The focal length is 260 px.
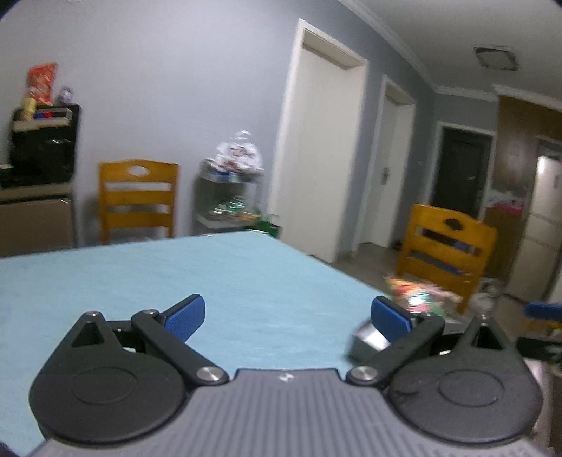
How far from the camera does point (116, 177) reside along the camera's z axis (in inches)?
40.82

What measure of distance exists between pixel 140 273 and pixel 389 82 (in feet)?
9.76

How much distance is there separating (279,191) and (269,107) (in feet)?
2.34

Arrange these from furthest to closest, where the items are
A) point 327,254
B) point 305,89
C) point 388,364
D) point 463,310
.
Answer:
1. point 327,254
2. point 305,89
3. point 463,310
4. point 388,364

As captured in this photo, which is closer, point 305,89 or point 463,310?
point 463,310

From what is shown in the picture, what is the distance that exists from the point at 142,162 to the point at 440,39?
3105 mm

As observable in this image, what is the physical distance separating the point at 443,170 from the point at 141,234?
3.97 m

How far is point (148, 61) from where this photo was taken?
3.390 feet

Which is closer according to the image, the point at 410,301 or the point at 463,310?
the point at 410,301

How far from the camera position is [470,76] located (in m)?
2.36

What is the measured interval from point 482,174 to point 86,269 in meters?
4.18

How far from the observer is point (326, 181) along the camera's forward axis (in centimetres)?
248.7

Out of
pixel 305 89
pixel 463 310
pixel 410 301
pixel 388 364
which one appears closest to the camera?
pixel 388 364

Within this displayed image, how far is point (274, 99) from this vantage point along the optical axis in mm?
1635

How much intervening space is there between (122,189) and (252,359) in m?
1.28

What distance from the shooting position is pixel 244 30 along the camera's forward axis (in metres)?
1.29

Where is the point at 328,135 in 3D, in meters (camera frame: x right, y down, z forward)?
(0.402, -0.937, 2.306)

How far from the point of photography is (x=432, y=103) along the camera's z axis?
3.23 m

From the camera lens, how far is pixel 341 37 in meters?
1.79

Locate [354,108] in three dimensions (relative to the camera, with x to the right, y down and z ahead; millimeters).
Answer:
(652, -1205, 2220)

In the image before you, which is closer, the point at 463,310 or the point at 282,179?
the point at 463,310

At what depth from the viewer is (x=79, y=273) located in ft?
1.21

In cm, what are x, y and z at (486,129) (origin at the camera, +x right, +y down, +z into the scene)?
(290.6, -153.2, 270.5)
